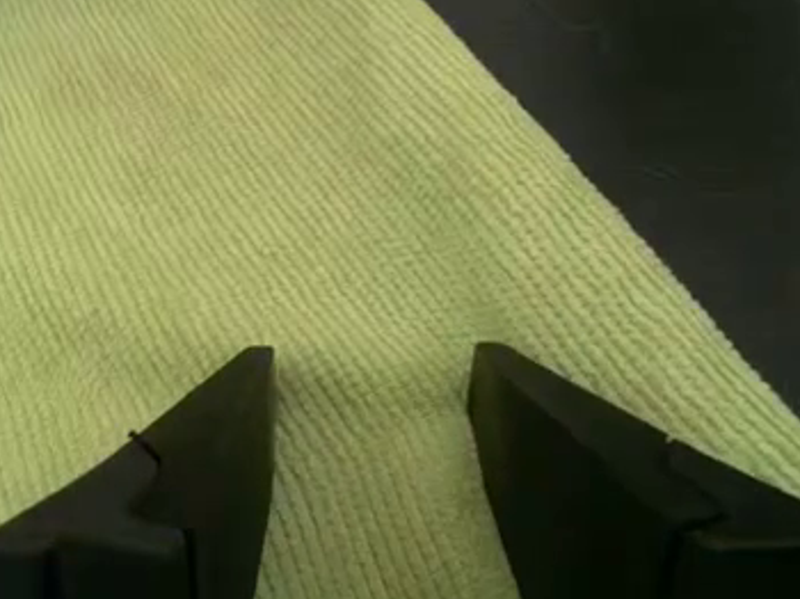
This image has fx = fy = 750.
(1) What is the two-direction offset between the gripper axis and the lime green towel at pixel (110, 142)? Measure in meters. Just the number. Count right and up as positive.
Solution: (-0.048, 0.024)
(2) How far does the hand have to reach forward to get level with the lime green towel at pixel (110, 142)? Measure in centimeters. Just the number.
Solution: 4.8
